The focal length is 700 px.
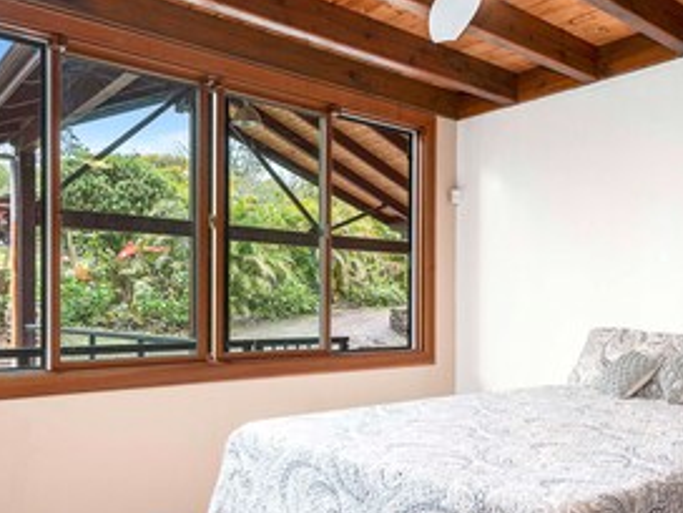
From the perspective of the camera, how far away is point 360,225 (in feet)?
14.9

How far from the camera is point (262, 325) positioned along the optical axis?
413cm

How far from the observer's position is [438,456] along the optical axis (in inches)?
77.7

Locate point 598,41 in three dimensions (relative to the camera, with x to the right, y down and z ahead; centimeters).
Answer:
(143, -120, 377)

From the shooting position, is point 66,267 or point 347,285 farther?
point 347,285

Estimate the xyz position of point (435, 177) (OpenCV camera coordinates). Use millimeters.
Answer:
(660, -526, 4745)

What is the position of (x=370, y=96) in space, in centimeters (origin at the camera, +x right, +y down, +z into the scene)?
(22, -95, 441)

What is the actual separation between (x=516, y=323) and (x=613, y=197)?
1.05 meters

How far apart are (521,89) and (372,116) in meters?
0.94

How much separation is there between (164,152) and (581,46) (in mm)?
2260

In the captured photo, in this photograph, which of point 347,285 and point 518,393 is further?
point 347,285

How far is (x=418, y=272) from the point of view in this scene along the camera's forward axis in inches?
187

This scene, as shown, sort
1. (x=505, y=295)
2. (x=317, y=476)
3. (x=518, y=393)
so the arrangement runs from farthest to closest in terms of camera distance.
1. (x=505, y=295)
2. (x=518, y=393)
3. (x=317, y=476)

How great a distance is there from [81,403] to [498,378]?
2353mm

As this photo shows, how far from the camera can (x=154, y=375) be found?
366 cm

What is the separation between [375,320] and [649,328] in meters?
1.81

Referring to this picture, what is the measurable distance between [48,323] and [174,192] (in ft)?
2.83

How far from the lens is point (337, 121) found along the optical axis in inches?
175

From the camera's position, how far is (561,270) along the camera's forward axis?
13.2 ft

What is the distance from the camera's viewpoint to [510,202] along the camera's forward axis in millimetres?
4418

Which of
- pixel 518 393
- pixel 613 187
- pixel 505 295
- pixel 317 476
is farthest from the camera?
pixel 505 295

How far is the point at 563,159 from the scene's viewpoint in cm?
407
